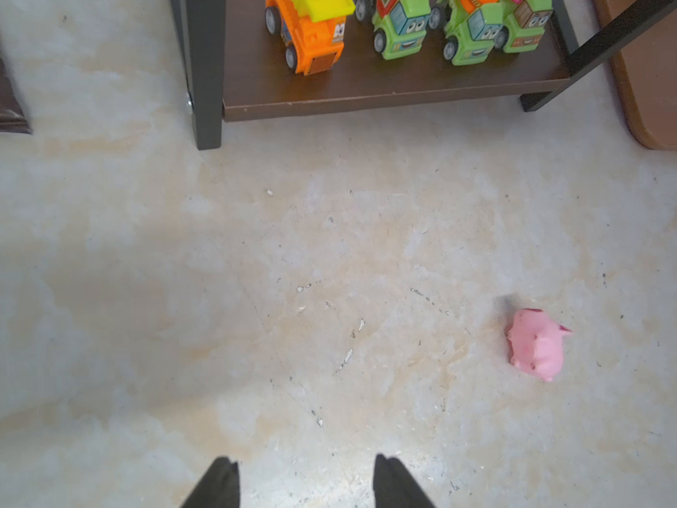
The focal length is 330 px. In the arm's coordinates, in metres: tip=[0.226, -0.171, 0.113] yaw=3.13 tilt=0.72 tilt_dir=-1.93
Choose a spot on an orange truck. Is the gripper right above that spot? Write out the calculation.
Orange truck: pixel (310, 3)
Spot straight below the gripper: (246, 405)
Gap right in the picture ~ 0.014 m
Gap up in the picture ~ 0.177 m
Picture right, in the arm's axes = (cos(yaw), sin(yaw)) = (cos(3.13), sin(3.13)) = (-1.000, 0.012)
Picture up, in the arm's axes = (-sin(yaw), cos(yaw)) = (-0.012, -1.000)
Move = gap right * picture right + gap up * picture up = 0.014 * (-1.000, 0.012) + 0.177 * (-0.012, -1.000) = (-0.016, -0.177) m
Target = tip + move = (0.226, -0.171) + (-0.016, -0.177) = (0.210, -0.348) m
Length of the move = sqrt((-0.016)**2 + (-0.177)**2) = 0.178 m
Lined up (within 0.02 m)? 0.178 >= 0.02, so no
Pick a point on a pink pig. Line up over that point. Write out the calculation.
Pink pig: pixel (534, 335)
Spot straight below the gripper: (246, 405)
Gap right in the picture ~ 0.191 m
Gap up in the picture ~ 0.037 m
Picture right, in the arm's axes = (cos(yaw), sin(yaw)) = (cos(3.13), sin(3.13)) = (-1.000, 0.012)
Picture up, in the arm's axes = (-sin(yaw), cos(yaw)) = (-0.012, -1.000)
Move = gap right * picture right + gap up * picture up = 0.191 * (-1.000, 0.012) + 0.037 * (-0.012, -1.000) = (-0.191, -0.035) m
Target = tip + move = (0.226, -0.171) + (-0.191, -0.035) = (0.035, -0.206) m
Length of the move = sqrt((-0.191)**2 + (-0.035)**2) = 0.194 m
Already lined up (within 0.02 m)? 0.194 >= 0.02, so no
